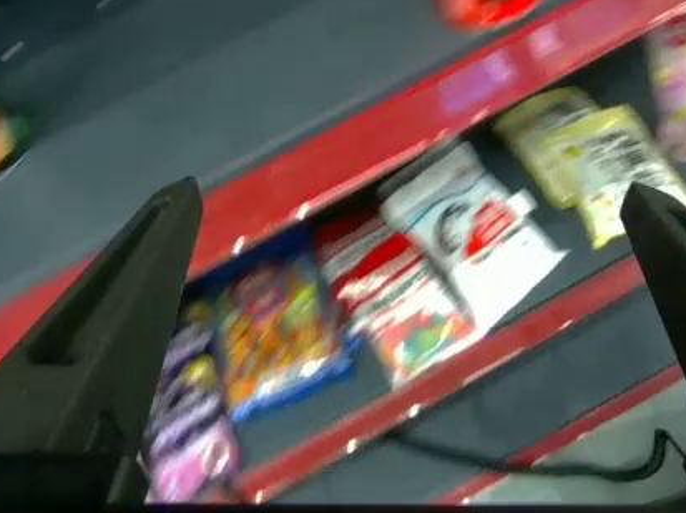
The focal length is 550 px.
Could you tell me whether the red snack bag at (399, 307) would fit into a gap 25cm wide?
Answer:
yes
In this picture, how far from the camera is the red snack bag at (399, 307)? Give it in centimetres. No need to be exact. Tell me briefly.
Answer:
Roughly 69cm from the viewpoint.
